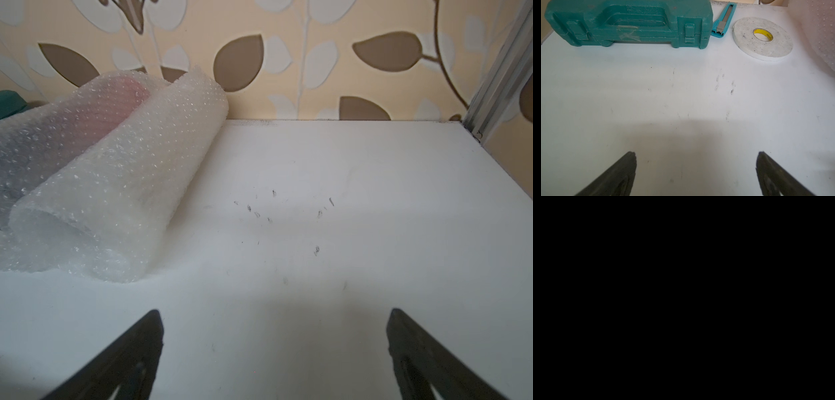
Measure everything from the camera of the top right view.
In gripper coordinates, the offset from the fingertips to the green tool case at pixel 628,18 is 11.8 centimetres left, 9.4 centimetres up and 17.6 centimetres forward.
To center on the white tape roll at pixel 763,38, the arm must translate right.
To be in line with the blue utility knife at pixel 724,20, the fingertips should slide 6.2 centimetres right.
For the fingers to point right at the white tape roll at pixel 763,38, the wrist-cam view says move up.
The axial distance from the jaws to the blue utility knife at pixel 724,20 is 24.1 centimetres.
Ignoring sideways offset, the white tape roll at pixel 763,38 is ahead of the fingertips along the approach axis by 22.0 centimetres.
